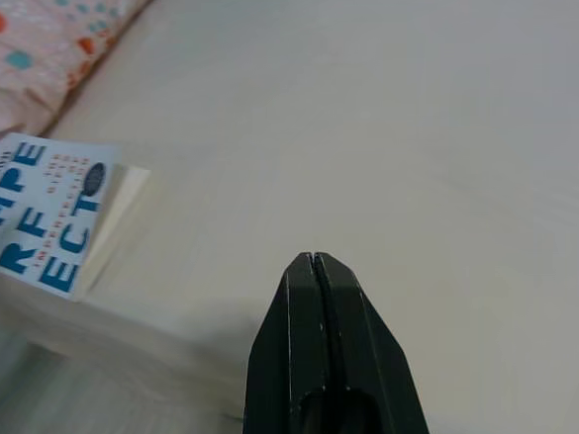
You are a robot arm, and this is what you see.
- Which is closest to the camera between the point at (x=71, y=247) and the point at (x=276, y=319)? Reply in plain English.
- The closer one is the point at (x=276, y=319).
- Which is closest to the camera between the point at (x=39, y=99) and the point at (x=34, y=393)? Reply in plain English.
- The closer one is the point at (x=39, y=99).
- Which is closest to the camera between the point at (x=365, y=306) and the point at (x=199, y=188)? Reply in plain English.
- The closer one is the point at (x=365, y=306).
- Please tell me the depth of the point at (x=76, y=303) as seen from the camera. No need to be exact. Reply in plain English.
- 37 centimetres.
